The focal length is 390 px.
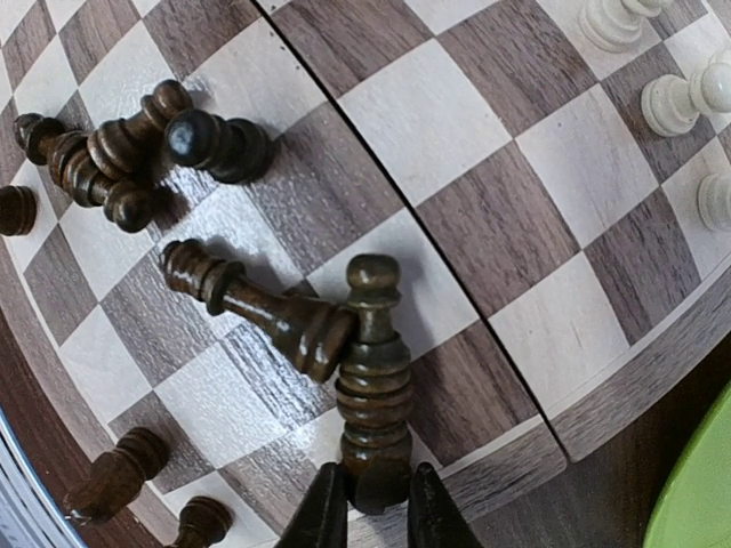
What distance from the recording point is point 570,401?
0.09 meters

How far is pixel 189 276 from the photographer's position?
8.0cm

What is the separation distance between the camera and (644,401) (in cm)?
8.6

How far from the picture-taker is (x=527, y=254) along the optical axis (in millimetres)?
84

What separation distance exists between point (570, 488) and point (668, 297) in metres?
0.08

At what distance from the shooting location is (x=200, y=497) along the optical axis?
3.99 inches

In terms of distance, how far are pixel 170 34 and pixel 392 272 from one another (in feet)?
0.29

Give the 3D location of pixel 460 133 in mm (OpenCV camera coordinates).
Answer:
(20, -31, 82)

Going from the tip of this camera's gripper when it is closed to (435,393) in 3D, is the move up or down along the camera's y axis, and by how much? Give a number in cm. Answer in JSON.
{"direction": "up", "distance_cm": 2.5}

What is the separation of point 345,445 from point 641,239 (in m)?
0.09

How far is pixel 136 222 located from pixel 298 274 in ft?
0.14

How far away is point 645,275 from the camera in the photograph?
82mm

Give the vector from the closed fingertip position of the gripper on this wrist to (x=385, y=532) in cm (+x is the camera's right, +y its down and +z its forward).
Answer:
(0.3, 2.3, 0.5)

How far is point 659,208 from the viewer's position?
7.9 cm

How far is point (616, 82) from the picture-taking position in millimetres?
76

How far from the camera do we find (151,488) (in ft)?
0.34

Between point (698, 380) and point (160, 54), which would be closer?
point (160, 54)

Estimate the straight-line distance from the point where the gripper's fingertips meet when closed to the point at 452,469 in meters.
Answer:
0.02

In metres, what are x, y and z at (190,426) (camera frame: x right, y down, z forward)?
(-0.053, 0.045, 0.098)

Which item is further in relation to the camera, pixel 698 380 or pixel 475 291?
pixel 698 380

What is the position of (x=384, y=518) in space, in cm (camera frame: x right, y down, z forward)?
(0.4, 7.2, 9.6)

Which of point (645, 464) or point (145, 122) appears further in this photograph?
point (645, 464)

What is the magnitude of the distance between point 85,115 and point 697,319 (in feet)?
0.62

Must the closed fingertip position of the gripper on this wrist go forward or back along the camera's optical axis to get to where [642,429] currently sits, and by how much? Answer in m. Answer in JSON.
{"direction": "forward", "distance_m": 0.021}
